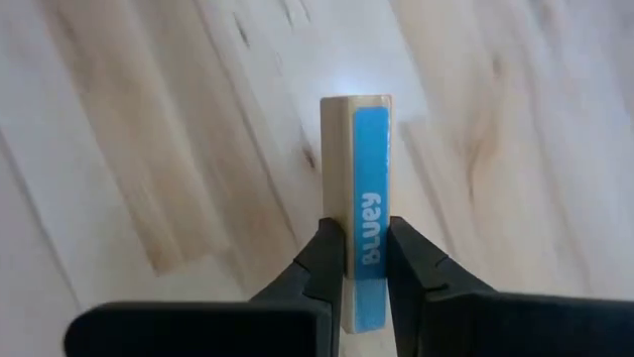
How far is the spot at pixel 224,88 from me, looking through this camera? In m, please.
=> I'd estimate 0.178 meters.
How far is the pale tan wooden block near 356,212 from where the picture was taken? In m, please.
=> Its depth is about 0.096 meters.
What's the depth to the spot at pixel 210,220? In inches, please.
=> About 7.1 inches from the camera.
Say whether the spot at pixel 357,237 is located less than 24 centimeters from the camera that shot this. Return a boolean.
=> True
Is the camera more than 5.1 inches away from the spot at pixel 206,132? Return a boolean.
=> True
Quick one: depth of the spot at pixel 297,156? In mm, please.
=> Around 180 millimeters.
